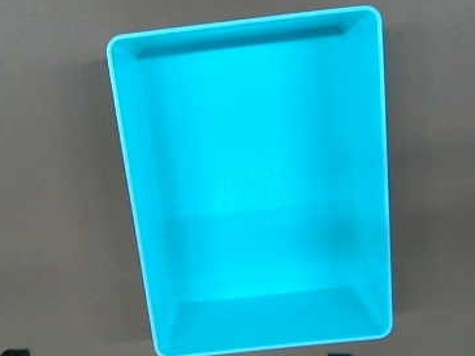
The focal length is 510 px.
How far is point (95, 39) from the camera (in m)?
0.530
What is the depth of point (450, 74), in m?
0.533
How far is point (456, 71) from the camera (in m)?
0.532
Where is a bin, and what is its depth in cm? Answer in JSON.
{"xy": [246, 25], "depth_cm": 45.6}
